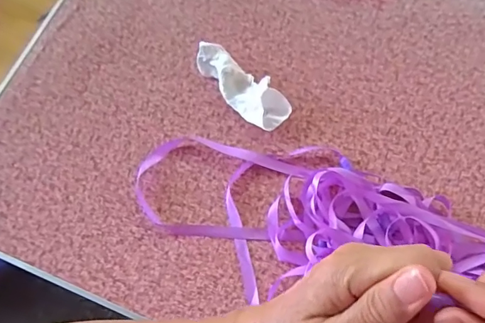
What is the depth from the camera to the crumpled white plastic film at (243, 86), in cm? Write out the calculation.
Edges: (200, 42), (281, 124)
True size across the line of sight ≈ 11.2 cm
Size in the image = sqrt((281 - 200)^2 + (124 - 42)^2) = 115 px
Focal length ≈ 450 px
Distance = focal length * true size / size in the image = 450 * 11.2 / 115 = 43.8 cm
